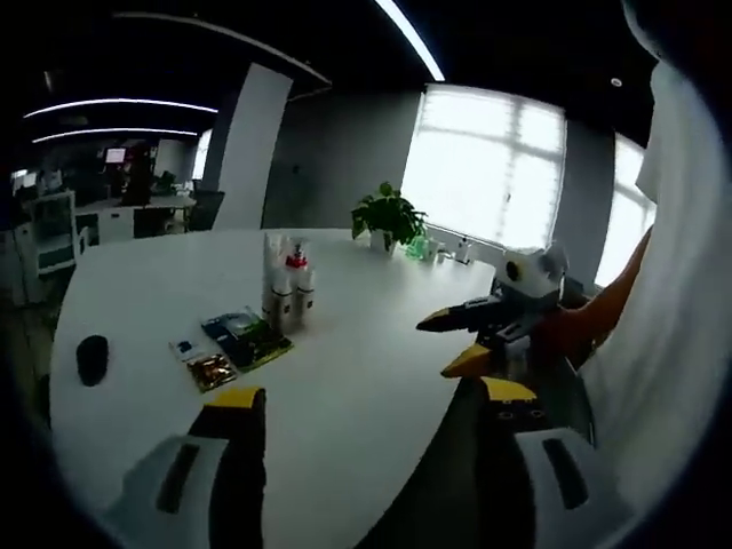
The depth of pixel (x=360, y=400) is 31 centimeters.
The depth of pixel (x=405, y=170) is 260 centimeters.
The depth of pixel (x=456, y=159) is 232 centimeters.
